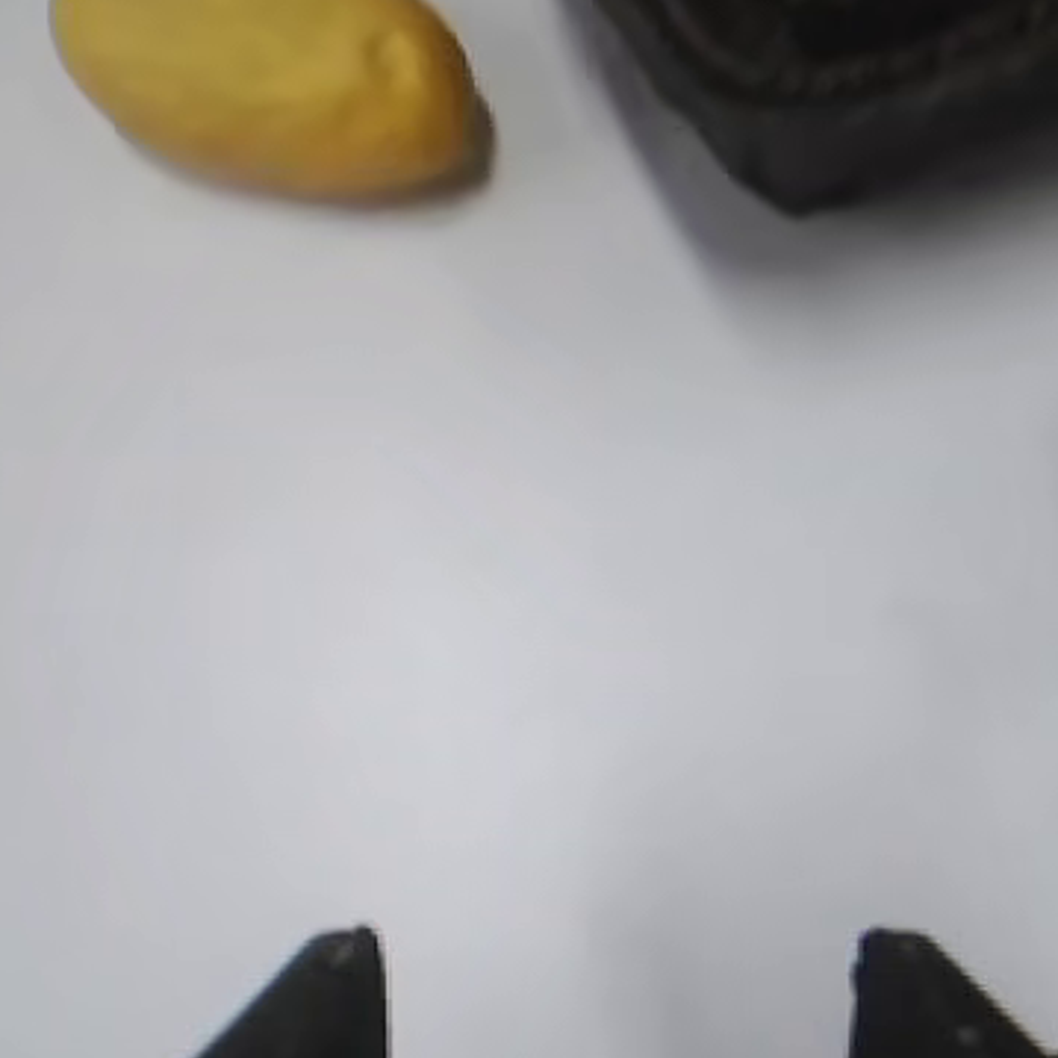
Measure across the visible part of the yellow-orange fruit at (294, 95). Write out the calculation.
Physical size ≈ 11.0 cm
Edge pixels: (86, 95), (481, 95)
Apparent size = 481 - 86 = 395 px
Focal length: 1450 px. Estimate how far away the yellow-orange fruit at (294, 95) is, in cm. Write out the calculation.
Depth = focal length * physical size / apparent size = 1450 * 11.0 / 395 = 40.4 cm
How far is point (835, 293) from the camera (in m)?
0.416
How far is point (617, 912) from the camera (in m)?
0.382
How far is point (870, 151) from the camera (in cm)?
37.3
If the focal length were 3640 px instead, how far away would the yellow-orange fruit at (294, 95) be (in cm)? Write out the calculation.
Depth = focal length * physical size / apparent size = 3640 * 11.0 / 395 = 101.4 cm
